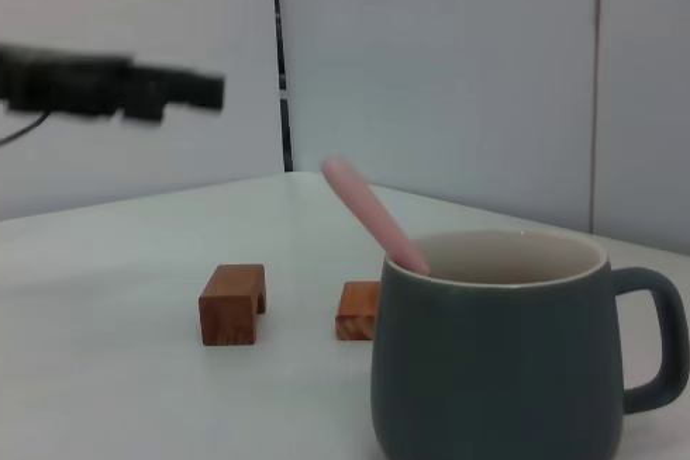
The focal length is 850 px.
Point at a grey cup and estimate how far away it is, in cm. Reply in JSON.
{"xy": [502, 369], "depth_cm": 27.8}
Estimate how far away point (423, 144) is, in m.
0.78
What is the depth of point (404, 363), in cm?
29.7
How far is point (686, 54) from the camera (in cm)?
55.6
